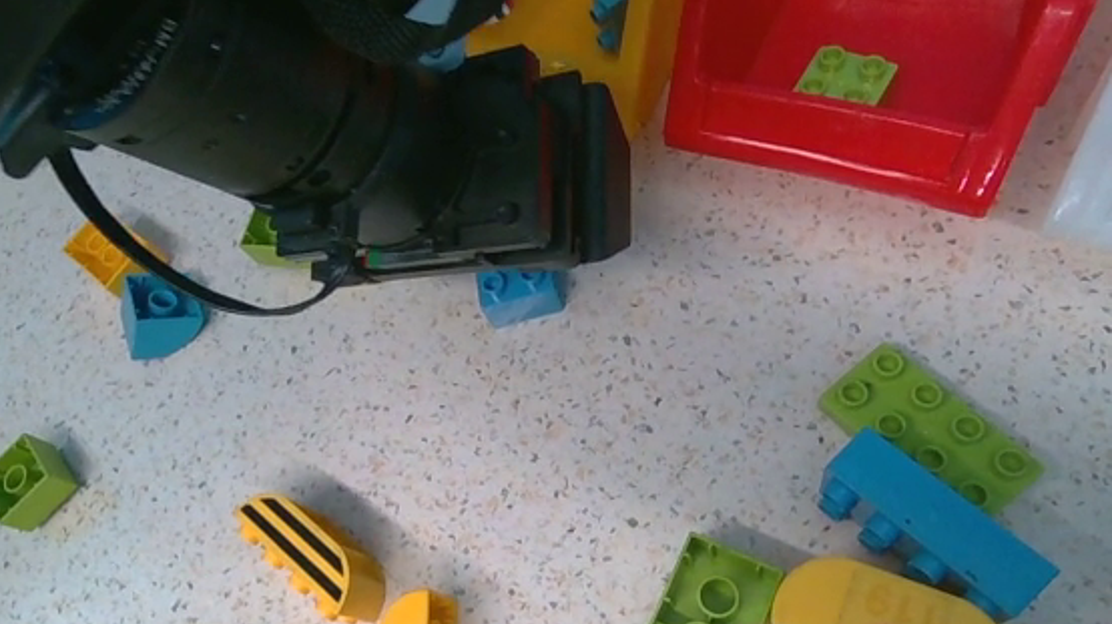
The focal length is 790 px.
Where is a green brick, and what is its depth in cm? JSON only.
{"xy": [846, 73], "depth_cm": 31.0}
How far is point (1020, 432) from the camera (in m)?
0.261
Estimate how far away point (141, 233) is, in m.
0.435
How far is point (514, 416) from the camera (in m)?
0.321
